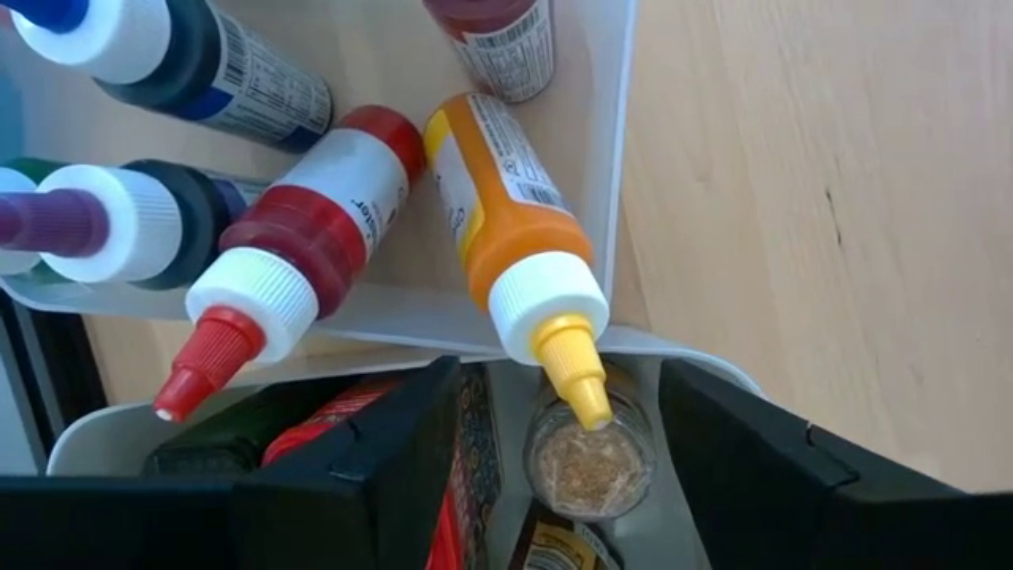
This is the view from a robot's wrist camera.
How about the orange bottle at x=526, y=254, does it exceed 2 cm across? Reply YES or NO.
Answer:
YES.
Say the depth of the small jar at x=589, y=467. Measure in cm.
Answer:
~14.4 cm.
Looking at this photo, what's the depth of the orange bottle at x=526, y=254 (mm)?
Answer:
~122 mm.
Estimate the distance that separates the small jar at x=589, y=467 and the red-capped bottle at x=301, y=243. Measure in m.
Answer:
~0.098 m.
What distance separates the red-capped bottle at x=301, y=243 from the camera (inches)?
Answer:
~5.0 in.
